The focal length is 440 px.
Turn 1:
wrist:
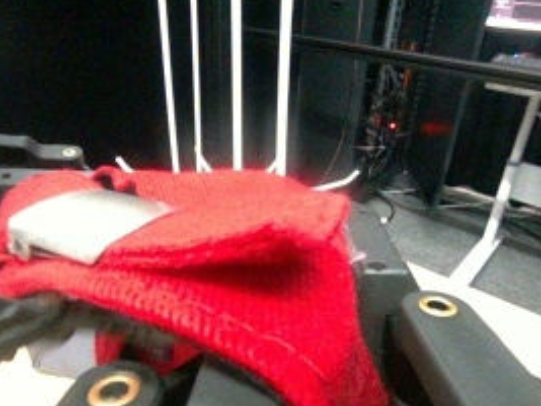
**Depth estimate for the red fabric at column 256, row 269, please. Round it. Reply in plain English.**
From the viewpoint of this photo, the red fabric at column 256, row 269 is 7 centimeters away.

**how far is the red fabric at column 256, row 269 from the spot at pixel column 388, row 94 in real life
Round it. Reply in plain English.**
As the crow flies, the spot at pixel column 388, row 94 to the red fabric at column 256, row 269 is 217 centimeters.

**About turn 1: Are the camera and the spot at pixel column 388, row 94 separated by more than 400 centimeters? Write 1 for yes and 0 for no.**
0

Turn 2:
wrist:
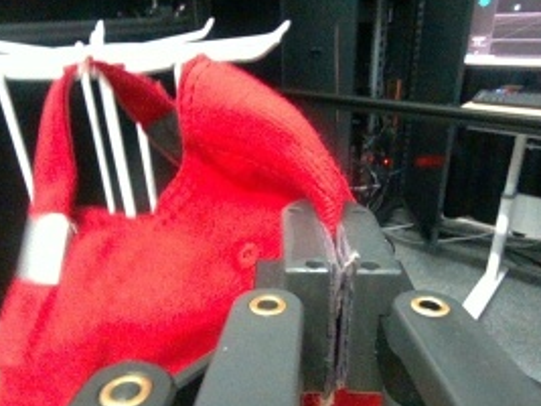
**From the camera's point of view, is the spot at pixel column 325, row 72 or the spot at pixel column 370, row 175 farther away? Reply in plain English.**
In terms of distance to the camera, between the spot at pixel column 370, row 175 and the spot at pixel column 325, row 72 the larger belongs to the spot at pixel column 370, row 175.

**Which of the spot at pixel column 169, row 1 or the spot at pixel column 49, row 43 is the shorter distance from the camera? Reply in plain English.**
Between the spot at pixel column 169, row 1 and the spot at pixel column 49, row 43, the one closer to the camera is the spot at pixel column 49, row 43.

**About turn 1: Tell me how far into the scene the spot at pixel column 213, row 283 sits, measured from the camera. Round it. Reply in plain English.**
The spot at pixel column 213, row 283 lies at roughly 7 centimeters from the camera.

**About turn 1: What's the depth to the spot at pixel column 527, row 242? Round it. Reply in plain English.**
Seen from the camera, the spot at pixel column 527, row 242 lies at a depth of 185 centimeters.

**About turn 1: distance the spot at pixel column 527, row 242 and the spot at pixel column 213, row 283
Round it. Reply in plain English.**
A straight line from the spot at pixel column 527, row 242 to the spot at pixel column 213, row 283 would be 211 centimeters long.

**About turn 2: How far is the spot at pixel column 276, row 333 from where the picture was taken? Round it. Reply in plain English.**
The distance between the lens and the spot at pixel column 276, row 333 is 6 centimeters.

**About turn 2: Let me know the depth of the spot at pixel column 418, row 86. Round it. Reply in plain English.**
The scene depth at the spot at pixel column 418, row 86 is 192 centimeters.

